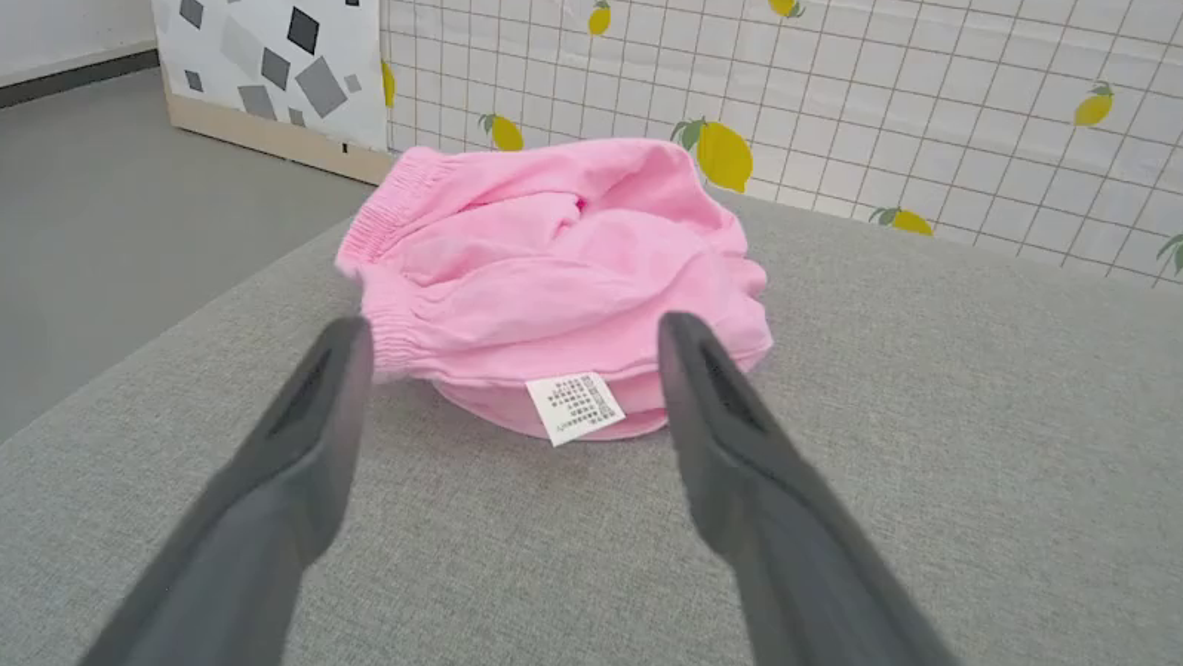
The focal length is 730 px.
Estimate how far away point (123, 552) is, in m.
0.25
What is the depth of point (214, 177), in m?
1.39
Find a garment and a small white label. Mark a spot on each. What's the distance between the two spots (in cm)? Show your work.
Garment: pixel (522, 255), depth ~ 27.4 cm
Small white label: pixel (574, 399), depth ~ 25.2 cm
Gap across the image ~ 5.4 cm
Depth gap = 27.4 - 25.2 = 2.2 cm
Distance = sqrt(gap across the image**2 + depth gap**2) = sqrt(5.4**2 + 2.2**2) = 5.8 cm
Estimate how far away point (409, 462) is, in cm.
28.2
